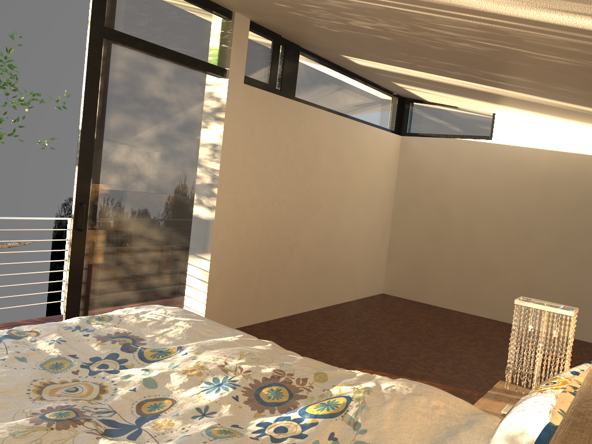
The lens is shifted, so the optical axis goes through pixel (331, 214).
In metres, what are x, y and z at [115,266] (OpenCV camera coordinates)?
(-1.39, 0.33, 3.28)

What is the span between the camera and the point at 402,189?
630cm

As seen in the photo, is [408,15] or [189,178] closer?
[408,15]

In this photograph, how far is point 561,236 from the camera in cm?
530

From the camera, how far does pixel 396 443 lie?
1321mm

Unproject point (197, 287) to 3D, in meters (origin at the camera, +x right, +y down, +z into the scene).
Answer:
(-1.02, 0.55, 3.88)

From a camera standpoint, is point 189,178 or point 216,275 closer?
point 189,178

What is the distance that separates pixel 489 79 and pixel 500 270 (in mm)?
2455

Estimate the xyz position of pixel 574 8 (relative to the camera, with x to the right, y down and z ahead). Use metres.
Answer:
(0.99, -0.83, 2.07)

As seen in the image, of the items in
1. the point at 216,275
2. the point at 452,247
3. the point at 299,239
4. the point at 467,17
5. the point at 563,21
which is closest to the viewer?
the point at 563,21

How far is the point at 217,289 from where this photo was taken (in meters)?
4.01

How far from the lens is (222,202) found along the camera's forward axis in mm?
3945

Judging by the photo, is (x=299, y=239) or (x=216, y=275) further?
(x=299, y=239)

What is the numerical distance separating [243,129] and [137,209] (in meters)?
1.10

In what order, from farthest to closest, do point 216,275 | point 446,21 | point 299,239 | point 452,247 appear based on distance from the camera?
point 452,247 → point 299,239 → point 216,275 → point 446,21

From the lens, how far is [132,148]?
327 cm

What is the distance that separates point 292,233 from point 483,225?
2305 millimetres

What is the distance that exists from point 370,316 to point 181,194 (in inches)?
95.3

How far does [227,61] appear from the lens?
12.6 feet

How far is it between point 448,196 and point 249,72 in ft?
9.60

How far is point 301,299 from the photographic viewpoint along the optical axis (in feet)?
16.3

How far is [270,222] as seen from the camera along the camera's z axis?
14.6 ft

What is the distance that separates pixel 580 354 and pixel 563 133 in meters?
2.21
